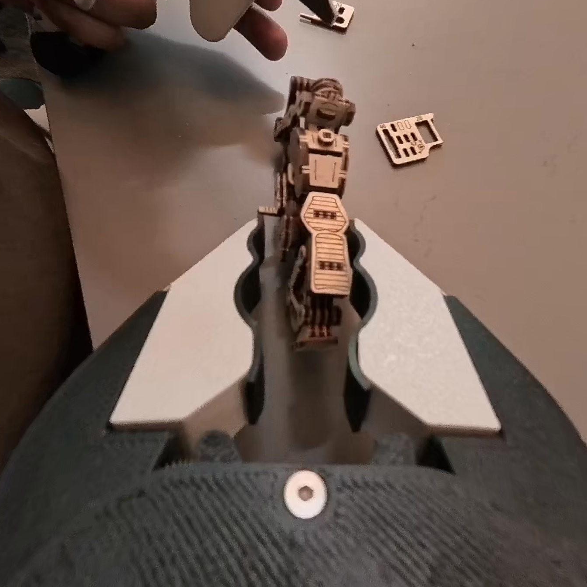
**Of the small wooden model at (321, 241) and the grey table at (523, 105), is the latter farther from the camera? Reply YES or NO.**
YES

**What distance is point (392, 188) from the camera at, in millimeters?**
The depth is 186 millimeters.

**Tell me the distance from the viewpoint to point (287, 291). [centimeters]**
Its depth is about 15.2 centimeters.

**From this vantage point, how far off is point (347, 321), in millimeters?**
That's 168 millimeters.

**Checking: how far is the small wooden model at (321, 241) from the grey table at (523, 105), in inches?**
Close to 7.4 inches.

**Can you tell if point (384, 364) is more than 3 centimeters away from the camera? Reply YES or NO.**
YES

